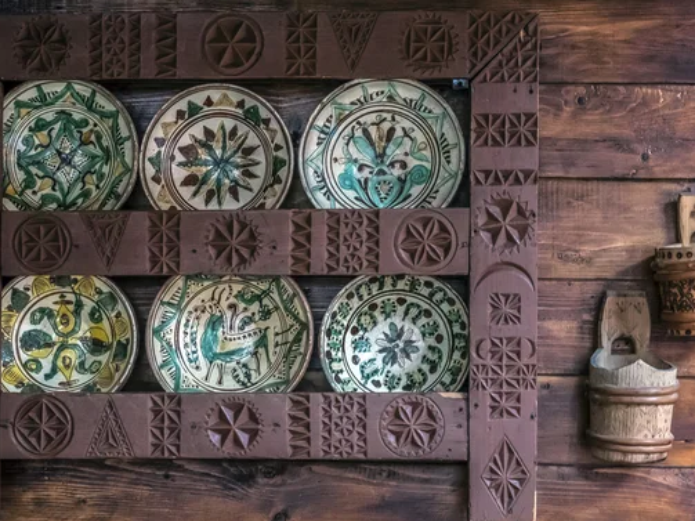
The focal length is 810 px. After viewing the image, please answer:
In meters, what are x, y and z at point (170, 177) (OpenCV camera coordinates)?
(-0.32, -0.15, 1.44)

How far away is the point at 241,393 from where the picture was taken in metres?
1.40

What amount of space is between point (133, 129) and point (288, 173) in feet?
0.94

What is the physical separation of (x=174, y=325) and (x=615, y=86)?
0.89m

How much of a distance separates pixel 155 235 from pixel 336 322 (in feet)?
1.16

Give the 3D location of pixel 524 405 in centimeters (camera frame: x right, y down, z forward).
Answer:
(30, 25, 139)

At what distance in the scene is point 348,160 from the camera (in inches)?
57.1

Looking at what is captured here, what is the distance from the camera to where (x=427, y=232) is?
4.56 ft

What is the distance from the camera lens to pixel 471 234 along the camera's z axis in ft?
4.58

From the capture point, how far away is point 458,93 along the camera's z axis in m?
1.45

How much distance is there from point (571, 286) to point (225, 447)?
67cm

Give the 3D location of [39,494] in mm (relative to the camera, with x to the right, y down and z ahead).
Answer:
(-553, 419, 1441)

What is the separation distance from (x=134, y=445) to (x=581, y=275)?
84 cm

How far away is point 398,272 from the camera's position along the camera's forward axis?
1389 mm

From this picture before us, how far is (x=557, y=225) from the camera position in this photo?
1.44 metres

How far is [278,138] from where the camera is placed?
1.44 m

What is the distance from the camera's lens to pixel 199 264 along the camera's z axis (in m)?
1.40

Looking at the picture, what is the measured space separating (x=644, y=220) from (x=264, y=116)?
27.6 inches
